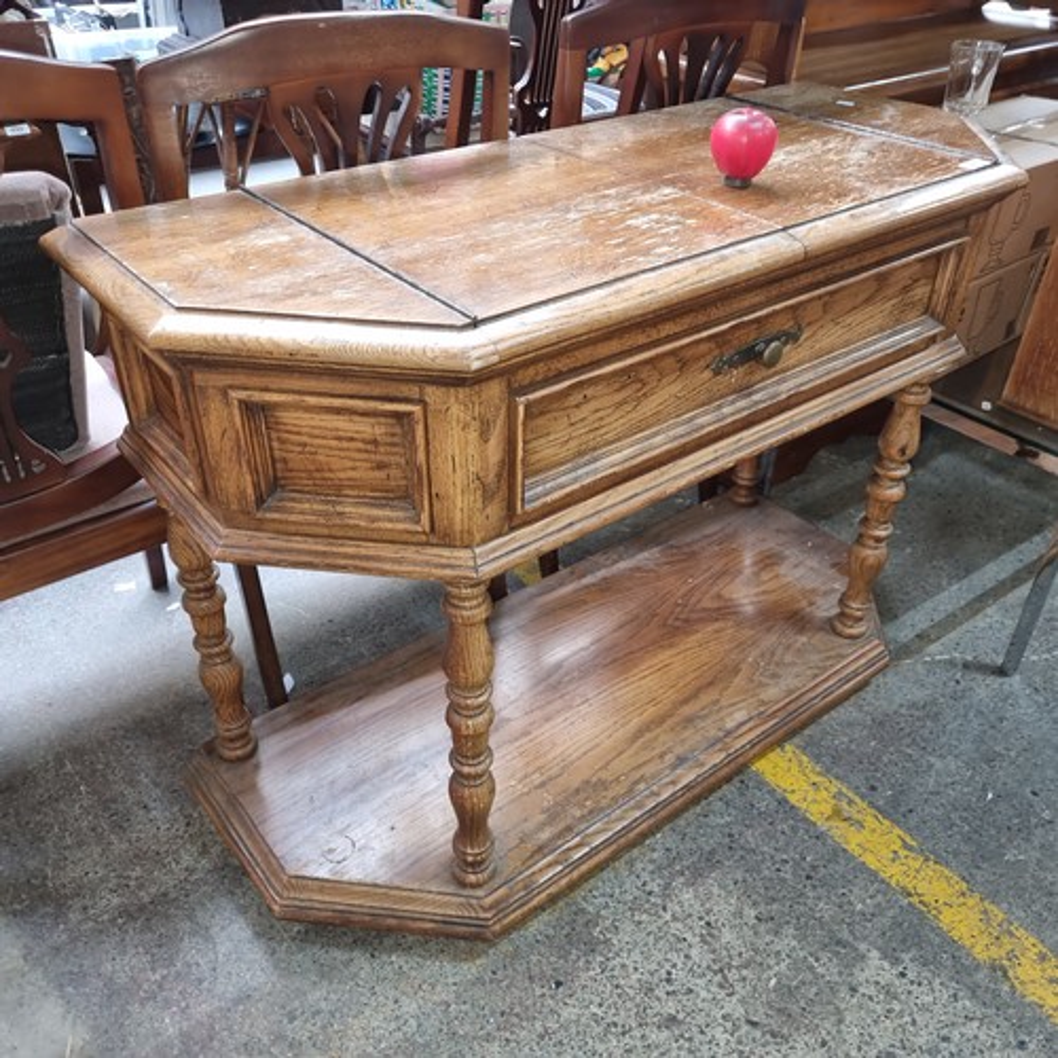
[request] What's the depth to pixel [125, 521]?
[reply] 1.85 m
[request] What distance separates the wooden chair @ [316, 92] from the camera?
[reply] 1.82 m
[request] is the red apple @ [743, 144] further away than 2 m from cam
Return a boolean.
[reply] false
